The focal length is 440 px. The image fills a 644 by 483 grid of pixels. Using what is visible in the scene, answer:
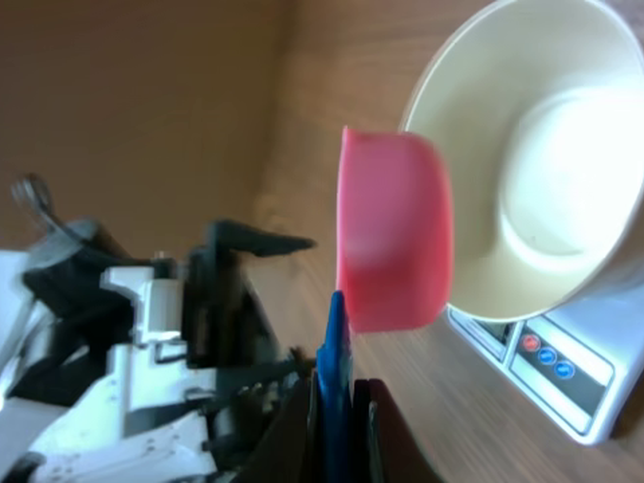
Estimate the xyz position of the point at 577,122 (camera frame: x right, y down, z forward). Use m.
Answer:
(0.146, -0.068, 0.239)

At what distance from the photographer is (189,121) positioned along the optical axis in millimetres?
911

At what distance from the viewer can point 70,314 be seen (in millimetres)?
368

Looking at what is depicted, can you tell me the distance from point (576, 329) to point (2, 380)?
0.451 meters

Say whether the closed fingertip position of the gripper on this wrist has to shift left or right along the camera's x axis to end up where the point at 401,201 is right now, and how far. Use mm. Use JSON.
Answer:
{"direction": "right", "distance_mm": 20}

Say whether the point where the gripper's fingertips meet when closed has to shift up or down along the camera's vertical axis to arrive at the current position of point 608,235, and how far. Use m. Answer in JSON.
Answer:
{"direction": "up", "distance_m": 0.038}

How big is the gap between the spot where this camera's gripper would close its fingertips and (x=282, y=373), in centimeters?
24.8

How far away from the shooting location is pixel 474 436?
362mm

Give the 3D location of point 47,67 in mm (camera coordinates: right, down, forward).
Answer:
(-490, -311, 796)

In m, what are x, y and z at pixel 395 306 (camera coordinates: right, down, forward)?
(0.023, 0.020, 0.133)

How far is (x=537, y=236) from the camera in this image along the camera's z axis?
0.266 meters

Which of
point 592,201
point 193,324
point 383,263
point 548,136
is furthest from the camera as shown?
point 193,324

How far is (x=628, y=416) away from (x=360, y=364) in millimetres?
331

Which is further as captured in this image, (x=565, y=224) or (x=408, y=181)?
(x=565, y=224)

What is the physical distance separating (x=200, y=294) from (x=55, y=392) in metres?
0.164

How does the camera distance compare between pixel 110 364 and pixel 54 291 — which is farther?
pixel 110 364

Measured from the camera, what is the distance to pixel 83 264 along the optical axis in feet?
1.130

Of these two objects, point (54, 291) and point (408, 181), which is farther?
point (54, 291)

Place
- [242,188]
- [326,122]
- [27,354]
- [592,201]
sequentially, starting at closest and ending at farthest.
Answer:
1. [592,201]
2. [27,354]
3. [326,122]
4. [242,188]

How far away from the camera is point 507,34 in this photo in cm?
23.8

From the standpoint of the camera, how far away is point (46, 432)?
41.3 centimetres

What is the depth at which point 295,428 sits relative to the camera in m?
0.070

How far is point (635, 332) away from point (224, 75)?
85.2 centimetres

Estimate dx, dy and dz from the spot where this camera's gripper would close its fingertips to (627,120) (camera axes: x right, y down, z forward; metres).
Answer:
(0.150, -0.096, 0.116)

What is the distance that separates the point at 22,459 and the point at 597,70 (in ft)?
1.830

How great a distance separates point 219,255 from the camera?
362 millimetres
